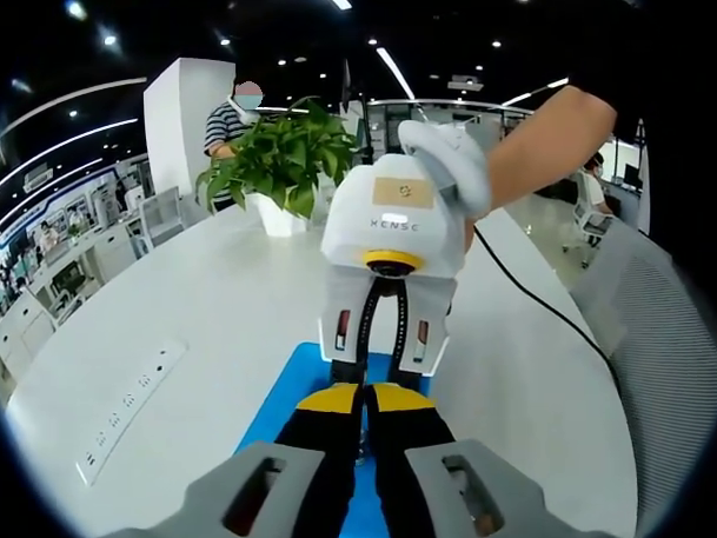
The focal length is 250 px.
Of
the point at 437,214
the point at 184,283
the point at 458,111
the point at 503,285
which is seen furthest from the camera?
the point at 458,111

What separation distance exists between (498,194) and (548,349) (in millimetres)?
204

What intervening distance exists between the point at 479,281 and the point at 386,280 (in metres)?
0.277

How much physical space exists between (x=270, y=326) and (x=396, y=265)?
27.0 cm

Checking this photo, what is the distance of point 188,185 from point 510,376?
3222 mm

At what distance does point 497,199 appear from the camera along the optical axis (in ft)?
0.635

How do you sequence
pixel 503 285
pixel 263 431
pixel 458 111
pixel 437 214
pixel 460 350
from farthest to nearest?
pixel 458 111 → pixel 503 285 → pixel 460 350 → pixel 263 431 → pixel 437 214

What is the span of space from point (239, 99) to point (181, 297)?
4.259ft

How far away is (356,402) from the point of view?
93mm

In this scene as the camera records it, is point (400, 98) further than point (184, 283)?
Yes

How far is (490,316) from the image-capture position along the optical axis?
30.3 cm

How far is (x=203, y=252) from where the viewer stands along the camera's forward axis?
0.596 metres

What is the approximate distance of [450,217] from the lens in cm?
10.0

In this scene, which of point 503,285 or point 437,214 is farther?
point 503,285

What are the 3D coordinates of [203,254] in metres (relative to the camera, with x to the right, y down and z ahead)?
(-0.425, -0.039, 0.584)

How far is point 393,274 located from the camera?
11.8 centimetres

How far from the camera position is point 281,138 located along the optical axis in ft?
1.538

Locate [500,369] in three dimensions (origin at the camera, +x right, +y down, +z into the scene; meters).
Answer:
(0.157, 0.110, 0.226)

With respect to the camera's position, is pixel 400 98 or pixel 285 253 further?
pixel 400 98

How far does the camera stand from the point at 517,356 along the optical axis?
23.5 centimetres

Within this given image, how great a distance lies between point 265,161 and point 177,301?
0.340 meters

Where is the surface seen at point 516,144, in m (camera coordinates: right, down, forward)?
(0.145, -0.116, 0.175)

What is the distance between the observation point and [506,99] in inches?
164.08
